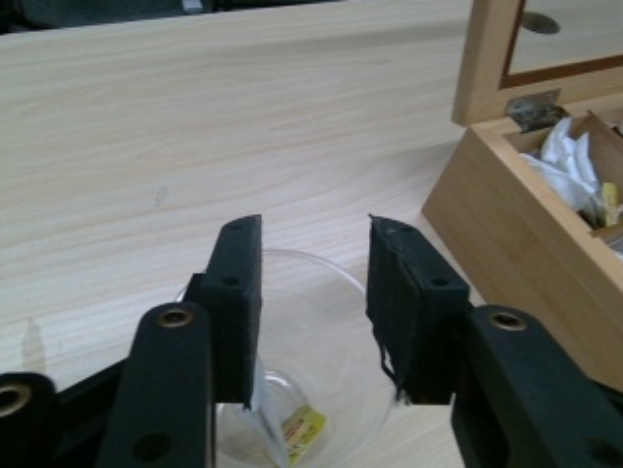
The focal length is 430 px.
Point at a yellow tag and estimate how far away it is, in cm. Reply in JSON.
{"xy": [303, 427], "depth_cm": 19.6}
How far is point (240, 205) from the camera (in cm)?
28.1
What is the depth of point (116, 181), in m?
0.285
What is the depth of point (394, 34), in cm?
42.9
